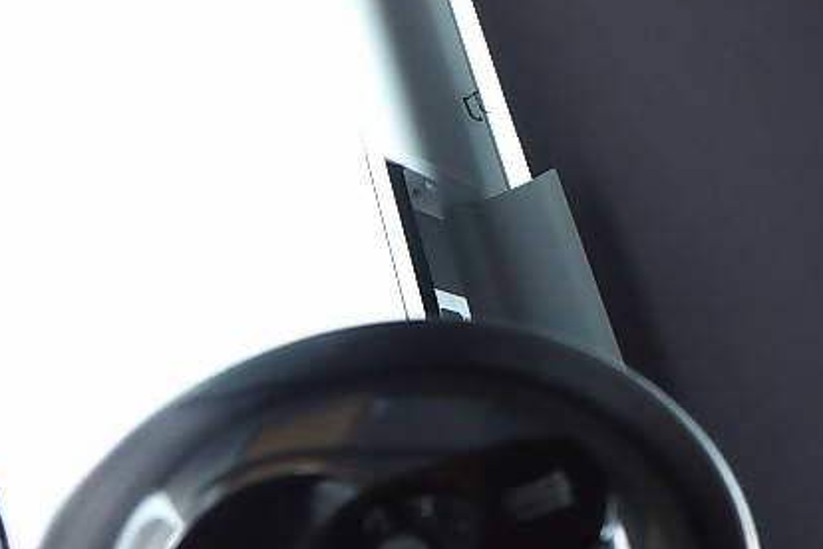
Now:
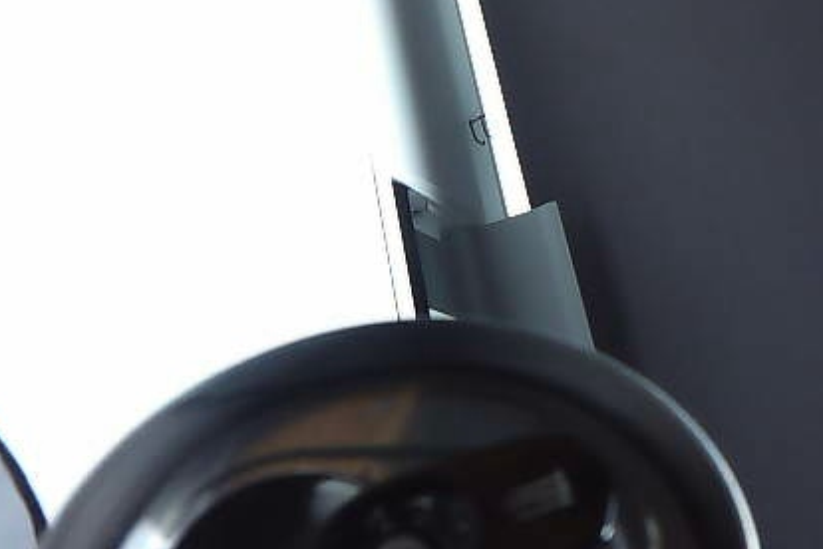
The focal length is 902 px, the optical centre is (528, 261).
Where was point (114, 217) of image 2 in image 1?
[97, 214]
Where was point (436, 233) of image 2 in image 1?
[436, 211]
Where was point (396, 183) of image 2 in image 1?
[390, 164]
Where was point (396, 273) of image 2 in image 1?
[397, 255]
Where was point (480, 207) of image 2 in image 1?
[480, 181]
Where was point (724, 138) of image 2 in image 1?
[719, 89]
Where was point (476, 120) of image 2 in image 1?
[470, 97]
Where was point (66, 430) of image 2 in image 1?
[62, 424]
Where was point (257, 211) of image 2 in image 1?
[246, 200]
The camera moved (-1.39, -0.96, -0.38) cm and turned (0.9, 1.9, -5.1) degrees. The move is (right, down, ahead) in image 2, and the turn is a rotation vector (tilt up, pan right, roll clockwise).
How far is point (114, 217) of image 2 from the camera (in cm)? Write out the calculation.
In image 1: (97, 214)
Lens distortion: small
Without the rotation = (97, 214) rotated by (-0.9, -1.9, 5.1) degrees = (66, 187)
Parallax in x = 66 − 114 = -48 px
Pixels from centre = 66 − 528 = -462 px
Depth = (focal length × move right − pixels from centre × move ahead) / parallax = (902 × (-1.39) − (-462) × (-0.38)) / (-48) = (-1253.78 − 175.56) / (-48) = -1429.34 / (-48) = 29.8 cm
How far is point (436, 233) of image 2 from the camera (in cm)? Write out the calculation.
In image 1: (436, 211)
Lens distortion: small
Without the rotation = (436, 211) rotated by (-0.9, -1.9, 5.1) degrees = (410, 216)
Parallax in x = 410 − 436 = -26 px
Pixels from centre = 410 − 528 = -118 px
Depth = (focal length × move right − pixels from centre × move ahead) / parallax = (902 × (-1.39) − (-118) × (-0.38)) / (-26) = (-1253.78 − 44.84) / (-26) = -1298.62 / (-26) = 49.9 cm
